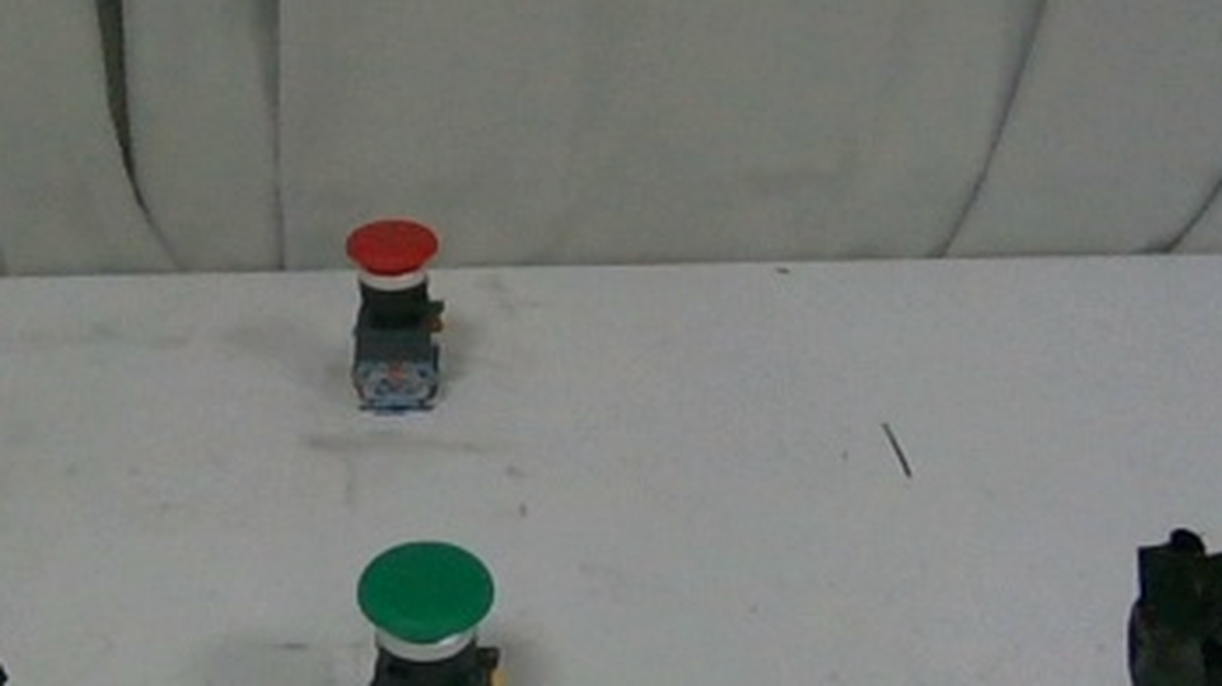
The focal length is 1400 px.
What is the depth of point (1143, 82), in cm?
63.1
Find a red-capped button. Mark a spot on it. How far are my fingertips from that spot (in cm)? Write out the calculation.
Where the fingertips would meet: pixel (514, 652), depth: about 10.0 cm
Red-capped button: pixel (390, 250), depth: about 57.0 cm
Ahead = object depth - fingertip depth = 57.0 - 10.0 = 47.0 cm
Right of the fingertips: about -1.4 cm
Down from the fingertips: about -5.9 cm
Straight-line distance = sqrt(ahead^2 + right^2 + down^2) = sqrt(47.0^2 + (-1.4)^2 + (-5.9)^2) = 47.4 cm
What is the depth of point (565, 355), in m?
0.637
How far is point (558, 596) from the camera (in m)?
0.496
